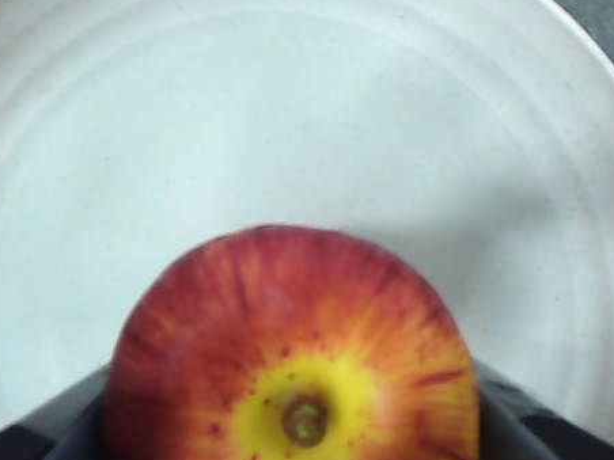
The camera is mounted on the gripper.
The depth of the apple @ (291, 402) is 9.1 centimetres.
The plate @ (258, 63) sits 17.5 centimetres from the camera.
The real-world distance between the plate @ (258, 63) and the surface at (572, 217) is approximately 9.4 centimetres.
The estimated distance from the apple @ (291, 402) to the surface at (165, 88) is 11.5 centimetres.
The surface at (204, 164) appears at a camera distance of 17.1 centimetres.
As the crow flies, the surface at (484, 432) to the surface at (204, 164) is 10.1 centimetres.
